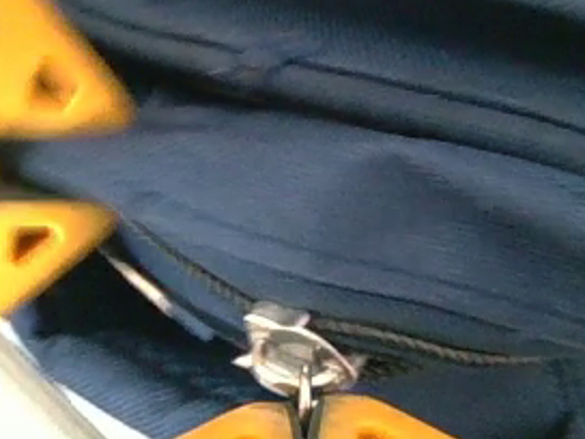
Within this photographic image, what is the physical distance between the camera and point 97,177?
0.12m

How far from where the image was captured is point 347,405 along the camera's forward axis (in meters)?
0.09

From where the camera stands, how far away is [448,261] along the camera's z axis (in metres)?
0.12

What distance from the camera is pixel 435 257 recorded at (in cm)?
11.5

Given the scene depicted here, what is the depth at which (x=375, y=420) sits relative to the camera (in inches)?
3.41

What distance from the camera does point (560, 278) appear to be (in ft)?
0.37
